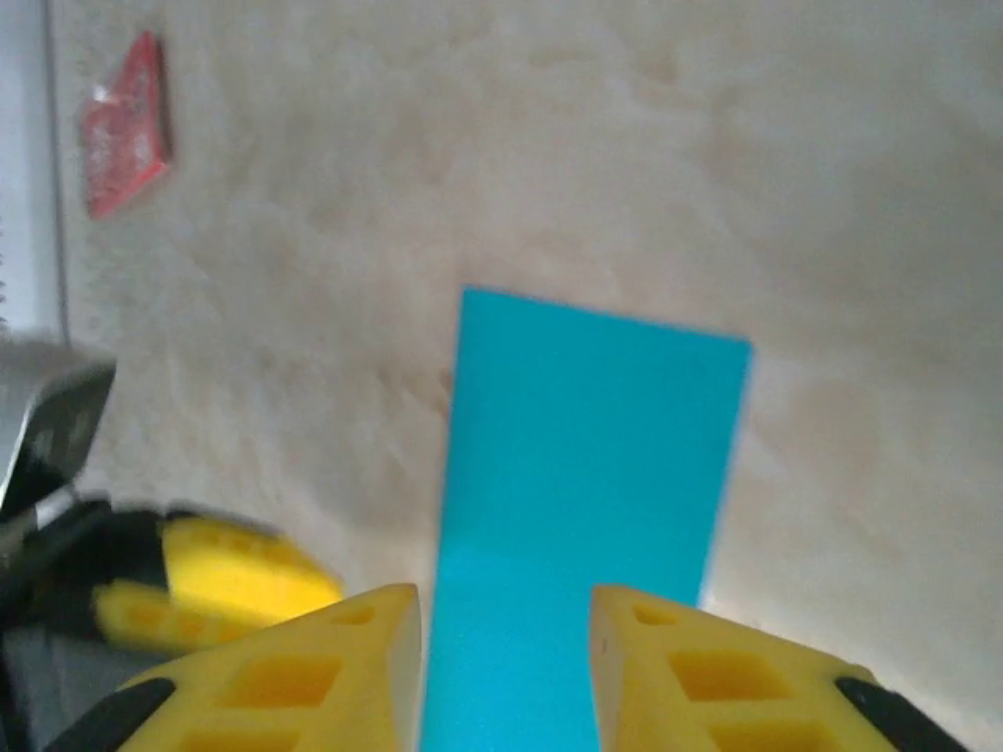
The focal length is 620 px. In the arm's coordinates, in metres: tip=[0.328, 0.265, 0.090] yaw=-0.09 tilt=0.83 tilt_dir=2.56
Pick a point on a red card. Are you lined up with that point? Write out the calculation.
Red card: pixel (123, 126)
Spot straight below the gripper: (731, 502)
Error right in the picture ≈ -0.389 m
Error up in the picture ≈ 0.172 m
Picture right, in the arm's axes = (cos(yaw), sin(yaw)) = (cos(-0.09), sin(-0.09)) = (0.996, -0.090)
Picture up, in the arm's axes = (-sin(yaw), cos(yaw)) = (0.090, 0.996)
Move = error right × picture right + error up × picture up = -0.389 × (0.996, -0.090) + 0.172 × (0.090, 0.996) = (-0.372, 0.206) m
Target = tip + move = (0.328, 0.265) + (-0.372, 0.206) = (-0.044, 0.471) m
Length of the move = √((-0.372)² + 0.206²) = 0.425 m
Lined up (within 0.02 m)? 0.425 ≥ 0.02, so no
